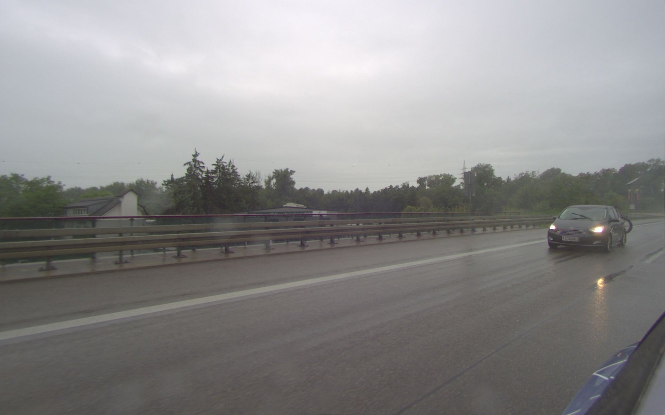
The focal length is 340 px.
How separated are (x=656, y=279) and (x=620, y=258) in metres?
3.17

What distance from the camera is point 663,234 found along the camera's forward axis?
60.0ft

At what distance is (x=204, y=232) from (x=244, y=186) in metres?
71.7

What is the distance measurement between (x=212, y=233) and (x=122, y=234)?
7.34 ft

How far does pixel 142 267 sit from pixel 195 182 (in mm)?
51291

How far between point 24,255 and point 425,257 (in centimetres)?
912

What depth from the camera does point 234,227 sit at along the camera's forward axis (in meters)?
9.90

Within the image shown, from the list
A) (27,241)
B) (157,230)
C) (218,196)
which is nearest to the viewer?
(27,241)

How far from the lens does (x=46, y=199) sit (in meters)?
63.5

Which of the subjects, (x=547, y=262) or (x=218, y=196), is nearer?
(x=547, y=262)

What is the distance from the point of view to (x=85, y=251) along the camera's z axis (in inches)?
292

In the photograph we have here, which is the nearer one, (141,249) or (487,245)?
(141,249)

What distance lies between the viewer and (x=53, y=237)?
26.0ft

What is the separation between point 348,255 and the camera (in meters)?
9.94

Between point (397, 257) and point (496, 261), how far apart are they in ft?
8.41

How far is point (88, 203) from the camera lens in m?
55.2

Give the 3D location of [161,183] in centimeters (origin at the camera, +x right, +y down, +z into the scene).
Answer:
(-2420, -279, 4992)

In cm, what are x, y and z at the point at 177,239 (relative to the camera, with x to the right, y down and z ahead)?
(-382, 87, 870)

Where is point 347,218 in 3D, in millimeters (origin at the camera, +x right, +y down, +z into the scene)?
(745, 551, 12840)

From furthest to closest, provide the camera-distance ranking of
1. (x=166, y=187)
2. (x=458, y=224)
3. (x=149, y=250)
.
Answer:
(x=166, y=187), (x=458, y=224), (x=149, y=250)

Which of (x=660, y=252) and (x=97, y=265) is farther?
(x=660, y=252)

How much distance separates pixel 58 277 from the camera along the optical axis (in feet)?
22.0

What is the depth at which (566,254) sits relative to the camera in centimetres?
1057
